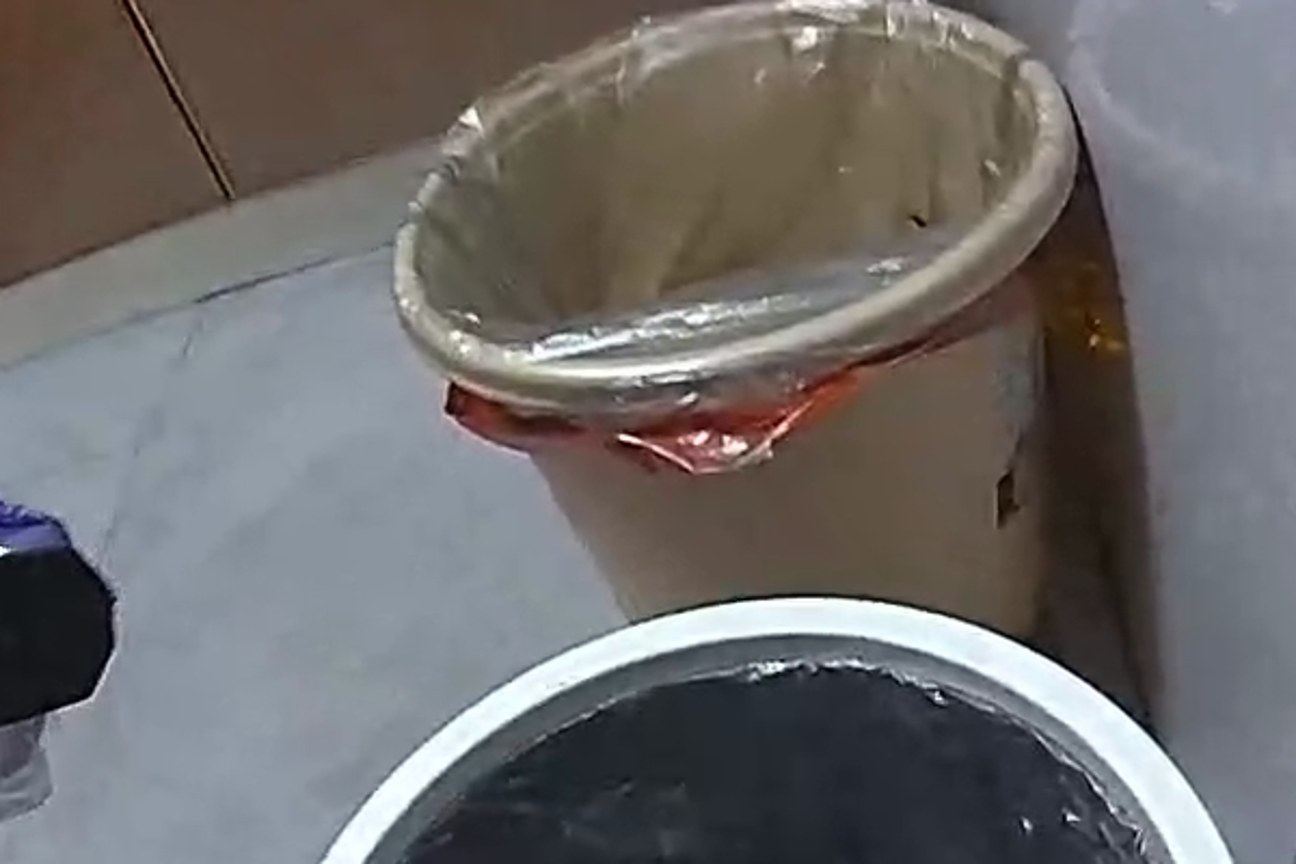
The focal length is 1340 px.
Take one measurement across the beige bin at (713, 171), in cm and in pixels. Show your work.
Real size ≈ 24.1 cm
Edge pixels: (397, 288), (1037, 318)
Size in pixels = sqrt((1037 - 397)^2 + (318 - 288)^2) = 641 px
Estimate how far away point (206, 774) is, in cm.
73.8
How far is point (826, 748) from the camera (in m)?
0.387
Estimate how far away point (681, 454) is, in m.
0.425
